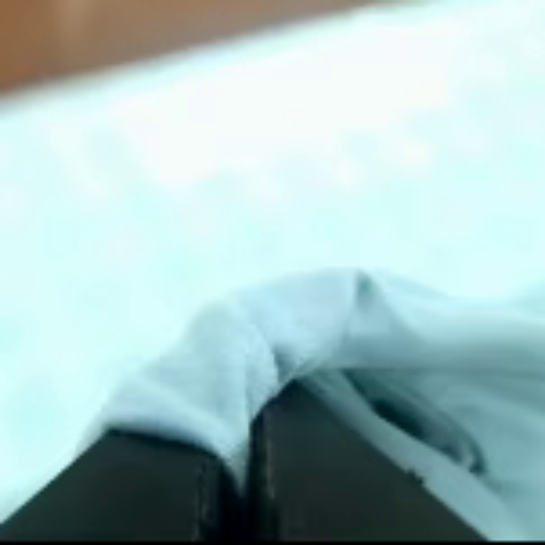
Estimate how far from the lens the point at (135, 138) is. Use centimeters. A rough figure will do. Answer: About 77 centimeters.
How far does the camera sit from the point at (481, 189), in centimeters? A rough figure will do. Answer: 82 centimeters from the camera.
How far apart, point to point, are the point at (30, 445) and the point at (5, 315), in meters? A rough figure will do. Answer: Around 0.11 meters.
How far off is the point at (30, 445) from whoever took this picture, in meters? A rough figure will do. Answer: The point at (30, 445) sits about 0.62 meters away.
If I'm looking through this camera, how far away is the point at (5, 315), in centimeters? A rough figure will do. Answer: 67 centimeters or so.
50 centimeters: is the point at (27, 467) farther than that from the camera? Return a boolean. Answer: True
